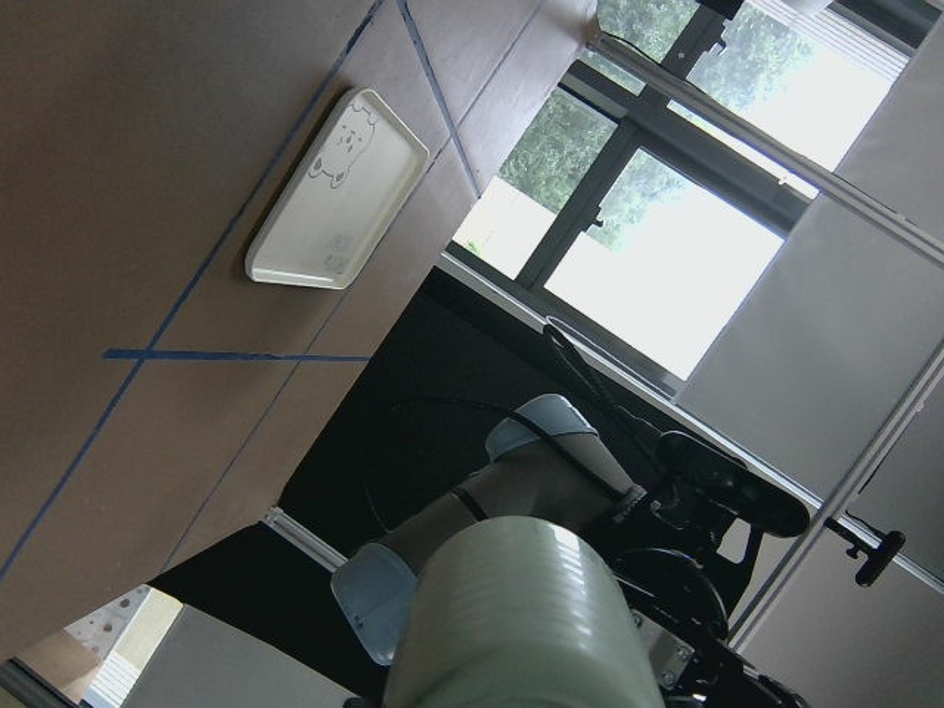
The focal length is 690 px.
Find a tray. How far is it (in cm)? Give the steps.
Position in the image: (362, 165)
Edges: (291, 283), (394, 113)
Size in the image = √((394 − 291)² + (283 − 113)²) = 199 px
Physical size ≈ 22.3 cm
Depth = focal length × physical size ÷ size in the image = 690 × 22.3 ÷ 199 = 77.3 cm
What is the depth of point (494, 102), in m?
1.09
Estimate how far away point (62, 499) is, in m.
0.64
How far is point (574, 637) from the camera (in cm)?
13.4
